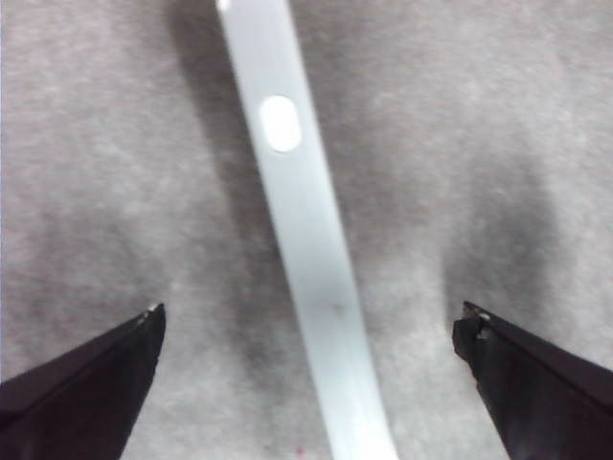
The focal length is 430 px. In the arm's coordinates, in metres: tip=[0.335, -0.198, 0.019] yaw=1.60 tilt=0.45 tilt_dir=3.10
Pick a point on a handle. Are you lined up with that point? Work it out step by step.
Handle: pixel (305, 220)
Where the gripper would land: (313, 318)
Error right in the picture ~ -0.002 m
Error up in the picture ~ 0.029 m
Picture right, in the arm's axes = (cos(yaw), sin(yaw)) = (cos(1.60), sin(1.60)) = (-0.029, 1.000)
Picture up, in the arm's axes = (-sin(yaw), cos(yaw)) = (-1.000, -0.029)
Move = error right * picture right + error up * picture up = -0.002 * (-0.029, 1.000) + 0.029 * (-1.000, -0.029) = (-0.029, -0.003) m
New position = tip + move = (0.335, -0.198) + (-0.029, -0.003) = (0.306, -0.201) m
Distance to move = sqrt((-0.029)**2 + (-0.003)**2) = 0.029 m
Lined up (within 0.02 m)? 0.029 >= 0.02, so no
